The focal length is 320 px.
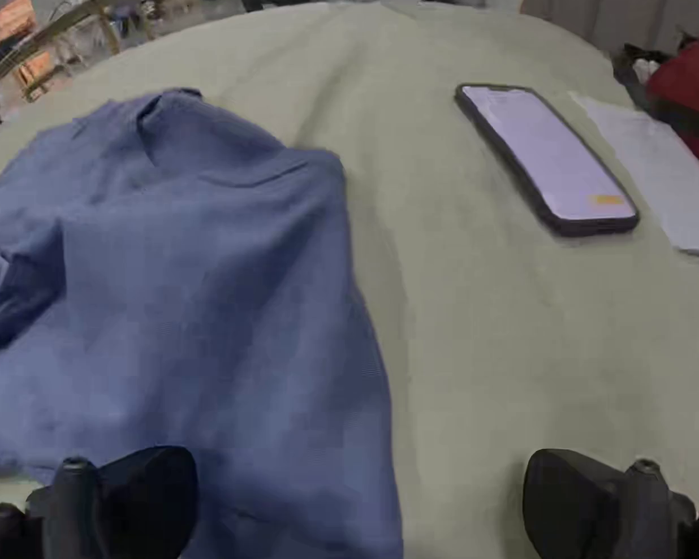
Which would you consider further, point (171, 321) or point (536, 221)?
point (536, 221)

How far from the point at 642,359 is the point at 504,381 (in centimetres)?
7.3

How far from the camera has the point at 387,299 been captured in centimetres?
12.0

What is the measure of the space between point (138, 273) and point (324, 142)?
0.126 meters

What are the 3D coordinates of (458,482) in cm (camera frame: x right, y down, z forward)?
(3.4, 6.2, 8.1)

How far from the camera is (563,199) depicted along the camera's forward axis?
0.143 m

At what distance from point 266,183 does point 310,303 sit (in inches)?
2.44

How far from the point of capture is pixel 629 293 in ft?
0.382

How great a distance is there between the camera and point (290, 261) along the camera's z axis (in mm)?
116

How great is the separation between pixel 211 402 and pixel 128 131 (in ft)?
0.658

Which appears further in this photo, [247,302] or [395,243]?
[395,243]

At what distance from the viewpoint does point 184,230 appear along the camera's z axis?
0.117 metres

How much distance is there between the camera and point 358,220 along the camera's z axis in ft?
0.469

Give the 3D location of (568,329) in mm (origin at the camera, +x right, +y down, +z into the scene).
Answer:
(88, 19, 109)

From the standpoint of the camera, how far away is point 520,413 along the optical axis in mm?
92

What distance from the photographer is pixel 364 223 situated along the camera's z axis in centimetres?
14.2

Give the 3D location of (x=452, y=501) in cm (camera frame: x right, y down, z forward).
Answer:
(3.1, 6.7, 7.8)

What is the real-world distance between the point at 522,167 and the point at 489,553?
7.20 inches

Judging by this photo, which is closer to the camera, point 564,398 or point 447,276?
point 564,398

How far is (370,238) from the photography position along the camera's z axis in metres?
0.137

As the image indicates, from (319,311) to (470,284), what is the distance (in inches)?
2.40
